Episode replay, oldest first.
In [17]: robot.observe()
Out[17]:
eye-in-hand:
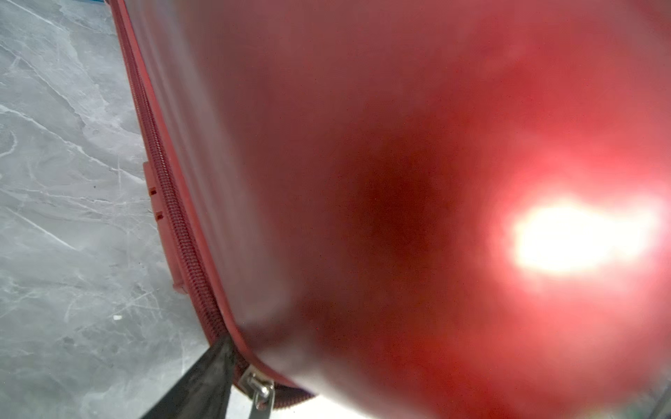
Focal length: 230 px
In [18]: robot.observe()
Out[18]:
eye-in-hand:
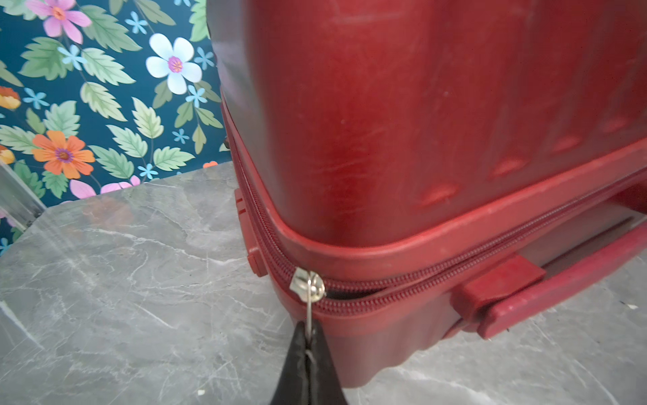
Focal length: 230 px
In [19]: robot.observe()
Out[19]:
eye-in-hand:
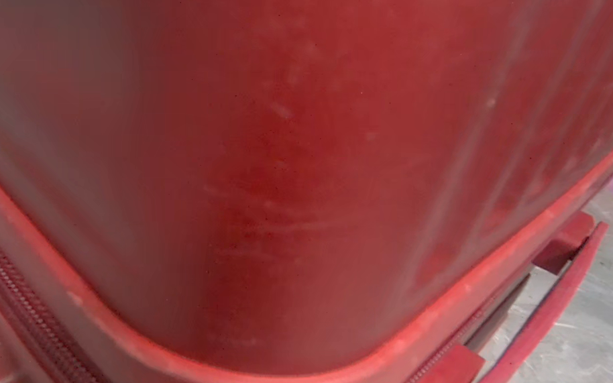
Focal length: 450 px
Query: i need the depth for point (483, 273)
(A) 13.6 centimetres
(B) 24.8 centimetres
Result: A
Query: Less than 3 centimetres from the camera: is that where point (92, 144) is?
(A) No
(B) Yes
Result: A
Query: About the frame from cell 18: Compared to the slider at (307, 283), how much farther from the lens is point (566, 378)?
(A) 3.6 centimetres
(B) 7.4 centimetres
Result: B
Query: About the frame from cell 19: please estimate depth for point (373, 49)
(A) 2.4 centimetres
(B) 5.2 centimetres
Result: B
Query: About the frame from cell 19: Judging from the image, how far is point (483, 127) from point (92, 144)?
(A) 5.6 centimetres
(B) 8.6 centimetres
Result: A
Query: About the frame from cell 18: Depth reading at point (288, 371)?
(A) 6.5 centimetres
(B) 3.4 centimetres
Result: A
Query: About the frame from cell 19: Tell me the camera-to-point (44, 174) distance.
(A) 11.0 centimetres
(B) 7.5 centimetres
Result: B
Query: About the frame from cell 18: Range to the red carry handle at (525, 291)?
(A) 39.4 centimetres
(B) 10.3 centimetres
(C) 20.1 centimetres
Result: B
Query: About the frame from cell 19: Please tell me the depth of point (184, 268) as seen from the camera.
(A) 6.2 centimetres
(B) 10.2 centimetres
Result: A
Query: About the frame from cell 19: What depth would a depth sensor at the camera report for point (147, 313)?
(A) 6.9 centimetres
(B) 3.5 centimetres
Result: A
